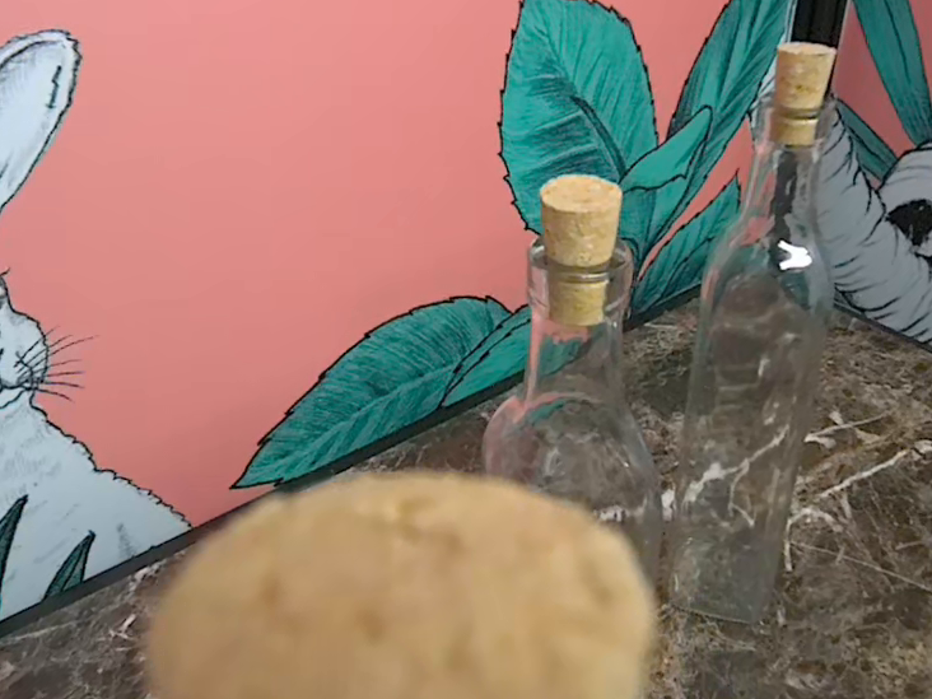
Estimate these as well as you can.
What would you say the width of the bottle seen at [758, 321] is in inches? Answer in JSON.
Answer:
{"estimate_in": 2.2}
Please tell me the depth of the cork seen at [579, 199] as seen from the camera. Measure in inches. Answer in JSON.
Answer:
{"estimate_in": 9.1}
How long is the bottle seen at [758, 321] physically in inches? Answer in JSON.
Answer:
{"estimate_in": 10.6}
